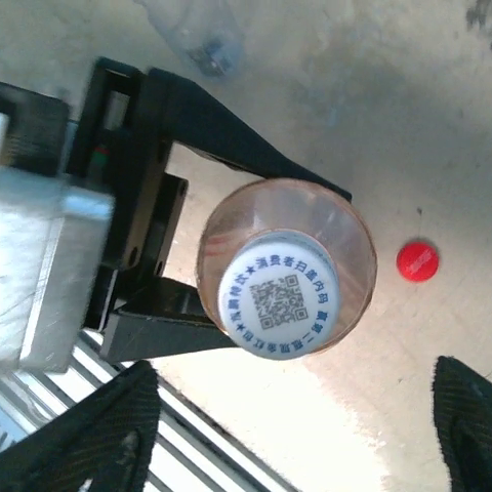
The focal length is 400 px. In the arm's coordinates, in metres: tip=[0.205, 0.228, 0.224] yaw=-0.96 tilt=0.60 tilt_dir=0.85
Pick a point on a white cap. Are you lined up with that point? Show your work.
White cap: at (280, 292)
Where the gripper would land if lowered vertically: (344, 312)
Offset right in the image ≈ -0.002 m
Offset up in the image ≈ 0.021 m
Image right, in the arm's axes = (cos(yaw), sin(yaw)) = (cos(-0.96), sin(-0.96)) = (0.574, -0.819)
Image up, in the arm's axes = (-sin(yaw), cos(yaw)) = (0.819, 0.574)
Move = offset right × image right + offset up × image up = -0.002 × (0.574, -0.819) + 0.021 × (0.819, 0.574) = (0.016, 0.014) m
Goal = tip + move = (0.205, 0.228) + (0.016, 0.014) = (0.221, 0.242) m
Distance to move = √(0.016² + 0.014²) = 0.021 m
Lined up (within 0.02 m)? 0.021 ≥ 0.02, so no
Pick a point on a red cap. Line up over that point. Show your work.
Red cap: at (418, 260)
Where the gripper would land if lowered vertically: (344, 312)
Offset right in the image ≈ 0.056 m
Offset up in the image ≈ 0.039 m
Image right, in the arm's axes = (cos(yaw), sin(yaw)) = (cos(-0.96), sin(-0.96)) = (0.574, -0.819)
Image up, in the arm's axes = (-sin(yaw), cos(yaw)) = (0.819, 0.574)
Move = offset right × image right + offset up × image up = 0.056 × (0.574, -0.819) + 0.039 × (0.819, 0.574) = (0.064, -0.023) m
Goal = tip + move = (0.205, 0.228) + (0.064, -0.023) = (0.269, 0.205) m
Distance to move = √(0.064² + (-0.023)²) = 0.068 m
Lined up before moving (within 0.02 m)? 0.068 ≥ 0.02, so no
